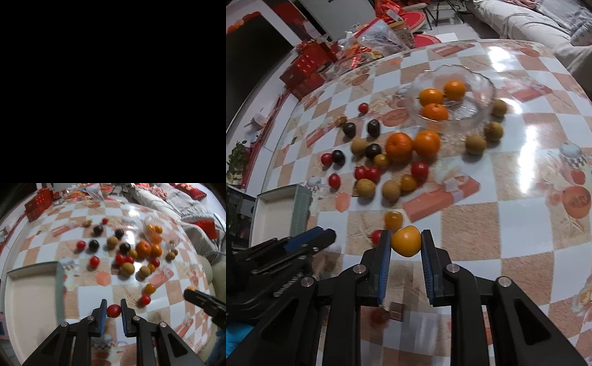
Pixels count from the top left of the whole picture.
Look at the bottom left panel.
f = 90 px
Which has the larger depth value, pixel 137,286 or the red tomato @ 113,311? pixel 137,286
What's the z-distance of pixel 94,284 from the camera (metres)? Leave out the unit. 0.16
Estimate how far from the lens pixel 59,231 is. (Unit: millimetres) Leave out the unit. 198
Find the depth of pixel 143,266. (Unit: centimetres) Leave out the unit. 17
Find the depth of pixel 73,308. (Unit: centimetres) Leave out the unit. 14
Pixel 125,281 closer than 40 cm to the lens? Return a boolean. True
